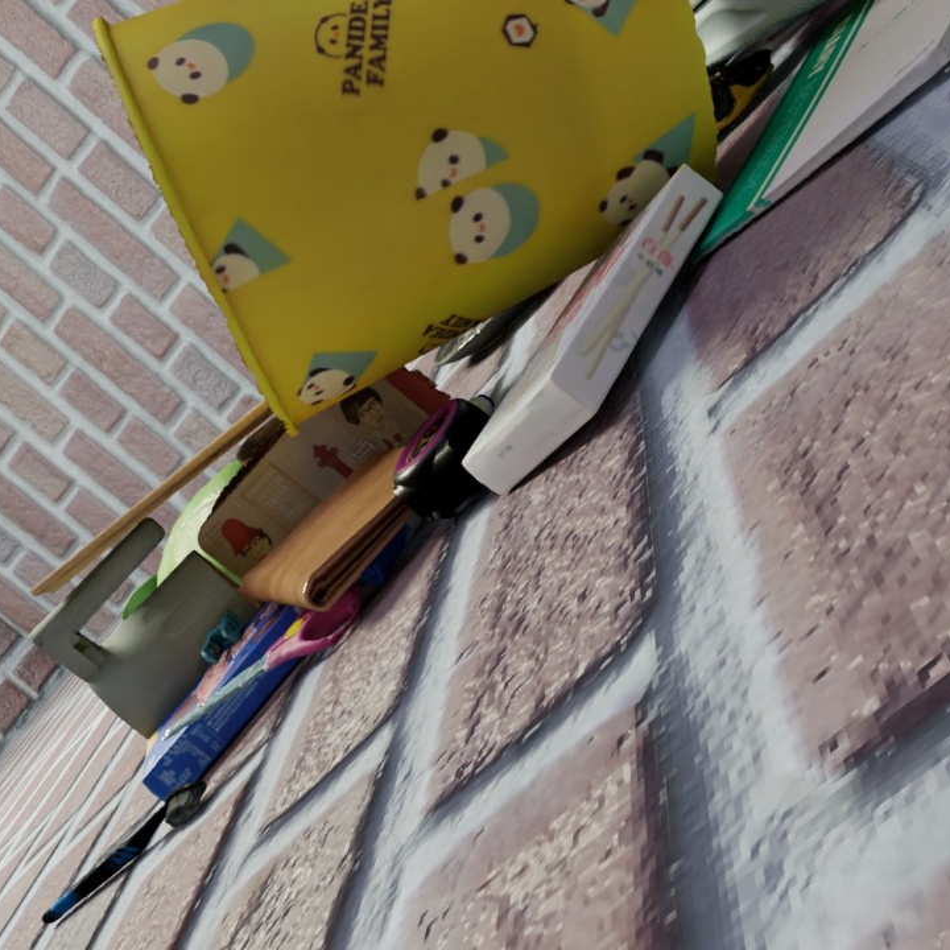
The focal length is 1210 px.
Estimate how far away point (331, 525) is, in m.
0.638
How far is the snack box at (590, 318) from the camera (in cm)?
54.7
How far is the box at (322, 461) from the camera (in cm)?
77.7
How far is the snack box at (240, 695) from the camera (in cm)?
69.2
